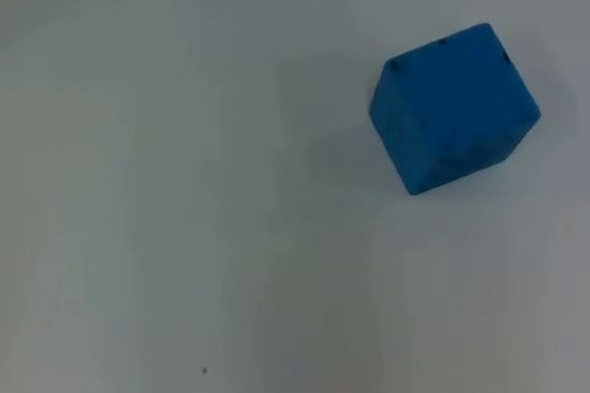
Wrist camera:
Prompt: Can I get the width of the blue block, in cm?
Response: 6.7 cm.

Prompt: Estimate the distance from the camera to the blue block. [cm]
Response: 34.5 cm.

